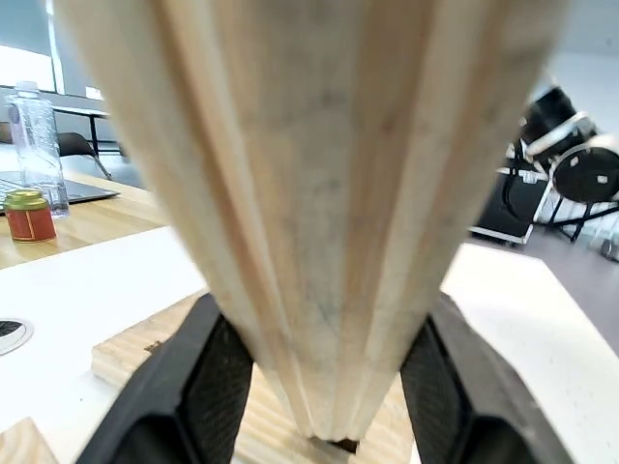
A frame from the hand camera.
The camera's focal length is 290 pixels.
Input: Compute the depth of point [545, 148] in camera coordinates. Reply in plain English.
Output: The depth of point [545, 148] is 12.7in.
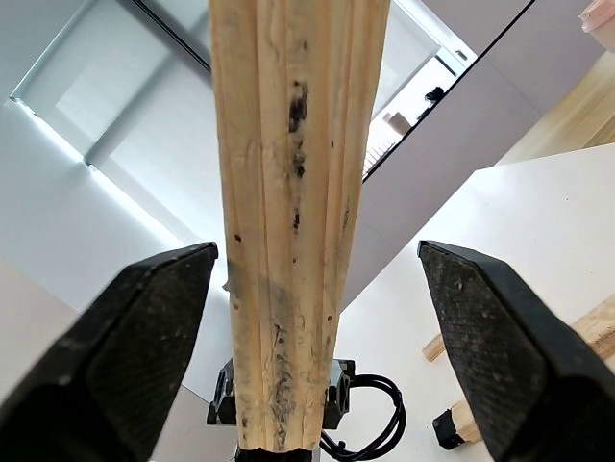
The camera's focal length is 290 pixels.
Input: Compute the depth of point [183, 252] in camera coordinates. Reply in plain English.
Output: The depth of point [183, 252] is 3.3in.
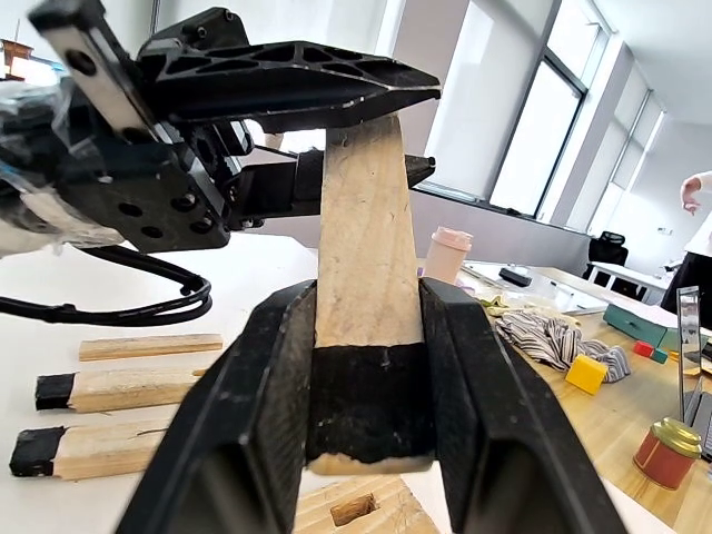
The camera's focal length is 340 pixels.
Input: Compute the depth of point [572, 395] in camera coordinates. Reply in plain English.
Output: The depth of point [572, 395] is 21.5in.
